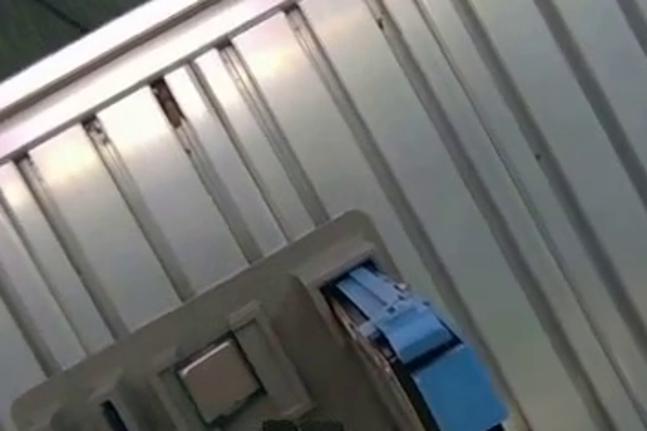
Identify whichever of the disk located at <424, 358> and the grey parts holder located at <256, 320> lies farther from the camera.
grey parts holder
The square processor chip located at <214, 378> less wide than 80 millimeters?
yes
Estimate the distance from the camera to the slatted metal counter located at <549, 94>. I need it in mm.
385
